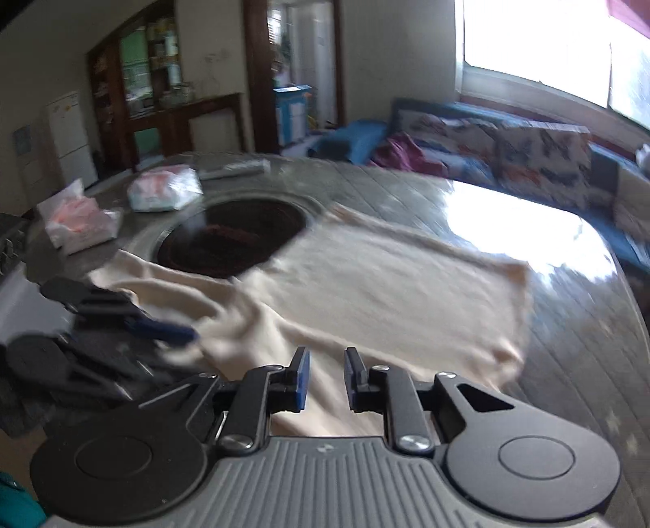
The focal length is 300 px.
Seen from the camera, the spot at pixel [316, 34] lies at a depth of 3144 mm.
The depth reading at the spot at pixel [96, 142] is 2941 mm.
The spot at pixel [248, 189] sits 543 mm from the camera.
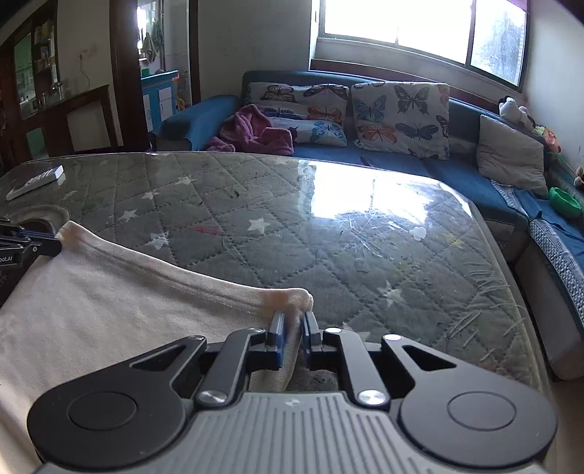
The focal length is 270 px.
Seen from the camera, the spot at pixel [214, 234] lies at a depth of 247 mm.
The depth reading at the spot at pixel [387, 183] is 340 mm.
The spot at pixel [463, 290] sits 202 mm from the camera.
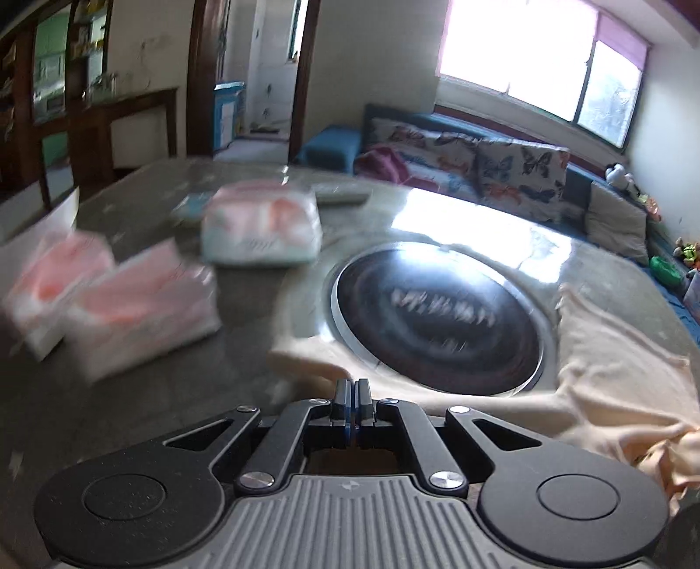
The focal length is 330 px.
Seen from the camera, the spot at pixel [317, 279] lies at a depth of 336 mm.
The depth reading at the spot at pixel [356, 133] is 1580 mm.
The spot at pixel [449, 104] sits 1929 mm from the camera.
